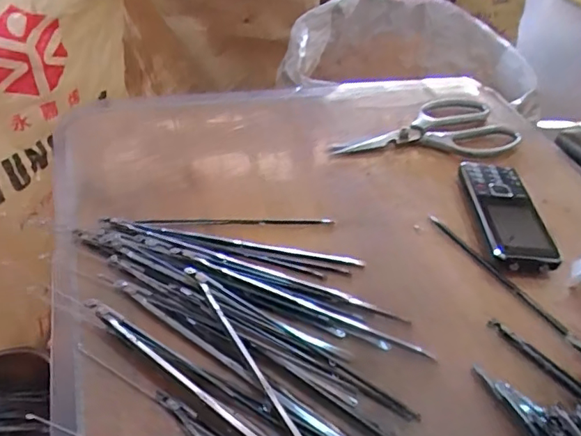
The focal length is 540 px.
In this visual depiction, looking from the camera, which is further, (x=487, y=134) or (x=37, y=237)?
(x=37, y=237)

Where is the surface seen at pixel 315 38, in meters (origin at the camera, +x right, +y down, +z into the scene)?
(0.037, -0.269, 0.817)

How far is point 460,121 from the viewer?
0.559 meters

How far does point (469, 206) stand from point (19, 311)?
2.464ft

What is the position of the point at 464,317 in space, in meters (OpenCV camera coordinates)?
(0.121, 0.069, 0.379)

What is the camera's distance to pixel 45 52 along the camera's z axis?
2.248ft

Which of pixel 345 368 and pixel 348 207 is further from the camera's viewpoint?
pixel 348 207

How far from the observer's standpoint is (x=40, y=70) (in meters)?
0.687

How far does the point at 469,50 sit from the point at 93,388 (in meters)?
0.763

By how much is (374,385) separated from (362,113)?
32.0 centimetres

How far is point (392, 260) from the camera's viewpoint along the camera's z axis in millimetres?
413

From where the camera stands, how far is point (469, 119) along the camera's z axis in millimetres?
567

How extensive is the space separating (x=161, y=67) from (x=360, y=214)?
0.600m

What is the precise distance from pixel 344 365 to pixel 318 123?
0.881 feet

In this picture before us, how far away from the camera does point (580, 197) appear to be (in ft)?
1.674

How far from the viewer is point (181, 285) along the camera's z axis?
363 millimetres

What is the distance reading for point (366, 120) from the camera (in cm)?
55.9

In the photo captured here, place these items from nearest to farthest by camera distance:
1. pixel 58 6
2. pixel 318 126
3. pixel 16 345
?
pixel 318 126 < pixel 58 6 < pixel 16 345

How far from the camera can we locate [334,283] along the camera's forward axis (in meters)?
0.390

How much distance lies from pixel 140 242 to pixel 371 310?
17.0 cm

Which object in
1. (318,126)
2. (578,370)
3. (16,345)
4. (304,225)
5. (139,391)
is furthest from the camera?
(16,345)

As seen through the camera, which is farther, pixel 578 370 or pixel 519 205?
pixel 519 205

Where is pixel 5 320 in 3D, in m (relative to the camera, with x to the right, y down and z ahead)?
(-0.475, 0.171, 0.908)
